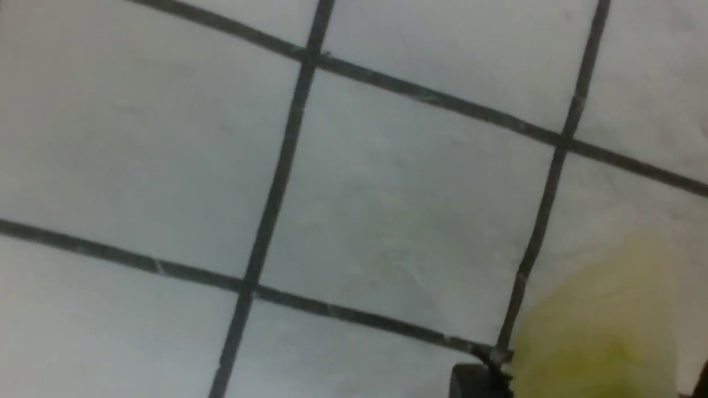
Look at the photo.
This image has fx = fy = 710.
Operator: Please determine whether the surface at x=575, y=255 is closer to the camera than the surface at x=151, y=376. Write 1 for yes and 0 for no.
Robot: 0
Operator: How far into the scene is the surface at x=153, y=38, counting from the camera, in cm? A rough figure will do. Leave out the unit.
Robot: 11
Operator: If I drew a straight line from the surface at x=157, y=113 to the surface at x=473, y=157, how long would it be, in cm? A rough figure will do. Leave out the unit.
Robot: 6
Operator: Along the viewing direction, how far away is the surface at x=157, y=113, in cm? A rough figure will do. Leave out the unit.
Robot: 11
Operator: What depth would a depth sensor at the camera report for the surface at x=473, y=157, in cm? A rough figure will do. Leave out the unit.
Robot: 13
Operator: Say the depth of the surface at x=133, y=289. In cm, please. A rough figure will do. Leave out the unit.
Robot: 11
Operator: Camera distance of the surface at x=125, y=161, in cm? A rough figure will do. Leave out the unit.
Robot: 11
